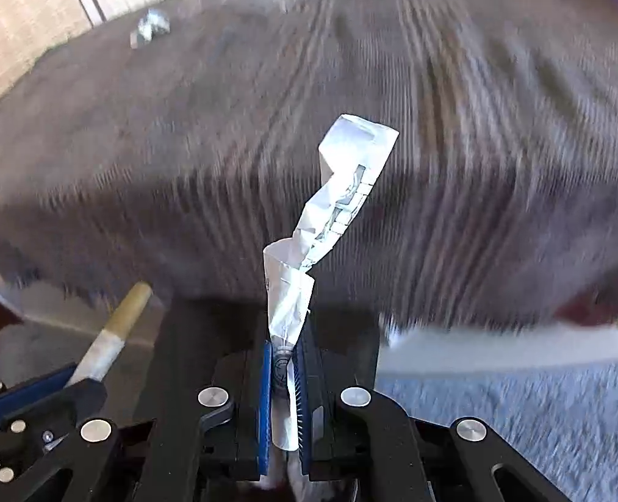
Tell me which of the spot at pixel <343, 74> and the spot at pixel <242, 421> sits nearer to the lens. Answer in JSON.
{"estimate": "spot at pixel <242, 421>"}
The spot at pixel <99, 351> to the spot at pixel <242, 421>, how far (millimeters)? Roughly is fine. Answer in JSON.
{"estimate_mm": 113}
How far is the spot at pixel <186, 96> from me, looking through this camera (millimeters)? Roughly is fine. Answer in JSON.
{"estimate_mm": 241}
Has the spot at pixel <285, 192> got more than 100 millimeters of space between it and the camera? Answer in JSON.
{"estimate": true}
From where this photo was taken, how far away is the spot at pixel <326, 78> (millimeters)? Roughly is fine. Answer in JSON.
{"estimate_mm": 215}
